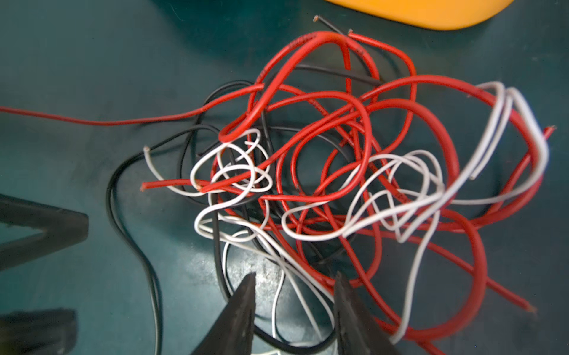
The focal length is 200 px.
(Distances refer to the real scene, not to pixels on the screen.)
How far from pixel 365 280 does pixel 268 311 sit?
2.63 inches

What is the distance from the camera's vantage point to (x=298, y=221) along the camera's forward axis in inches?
4.88

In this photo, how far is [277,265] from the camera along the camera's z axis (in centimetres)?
13.1

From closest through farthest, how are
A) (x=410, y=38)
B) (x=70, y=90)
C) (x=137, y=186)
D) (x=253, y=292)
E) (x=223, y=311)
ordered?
(x=223, y=311) → (x=253, y=292) → (x=410, y=38) → (x=137, y=186) → (x=70, y=90)

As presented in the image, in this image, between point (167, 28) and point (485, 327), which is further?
point (167, 28)

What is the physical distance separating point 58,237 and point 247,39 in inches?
6.46

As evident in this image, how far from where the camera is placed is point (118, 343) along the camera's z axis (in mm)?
145

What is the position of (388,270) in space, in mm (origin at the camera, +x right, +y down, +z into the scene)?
(56, 56, 120)

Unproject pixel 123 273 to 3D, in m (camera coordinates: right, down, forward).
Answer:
(-0.130, 0.073, 0.151)

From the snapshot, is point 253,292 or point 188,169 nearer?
point 253,292

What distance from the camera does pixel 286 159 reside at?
13.9 centimetres

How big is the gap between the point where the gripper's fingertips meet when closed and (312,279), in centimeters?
2.2

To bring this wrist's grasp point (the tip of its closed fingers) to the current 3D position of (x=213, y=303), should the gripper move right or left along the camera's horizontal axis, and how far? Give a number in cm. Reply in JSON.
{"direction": "left", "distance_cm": 5.4}

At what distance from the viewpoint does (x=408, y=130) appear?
128mm

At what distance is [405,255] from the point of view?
0.119 metres

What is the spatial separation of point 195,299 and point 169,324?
26 mm

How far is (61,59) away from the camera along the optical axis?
0.193 metres

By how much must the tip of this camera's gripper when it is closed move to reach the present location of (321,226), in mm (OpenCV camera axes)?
(18, -17, 33)

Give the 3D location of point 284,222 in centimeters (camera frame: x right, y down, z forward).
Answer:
(-0.6, 2.9, 12.0)

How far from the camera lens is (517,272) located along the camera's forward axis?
0.108m

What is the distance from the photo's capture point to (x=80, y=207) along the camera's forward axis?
16.6cm

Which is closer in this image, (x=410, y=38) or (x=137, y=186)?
(x=410, y=38)

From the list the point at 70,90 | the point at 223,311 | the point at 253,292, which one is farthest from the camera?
the point at 70,90

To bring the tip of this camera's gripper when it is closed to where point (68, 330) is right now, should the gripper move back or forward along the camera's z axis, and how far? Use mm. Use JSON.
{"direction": "back", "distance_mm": 31}

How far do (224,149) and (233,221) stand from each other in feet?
0.148

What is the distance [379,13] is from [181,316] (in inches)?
9.17

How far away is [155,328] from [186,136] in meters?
0.131
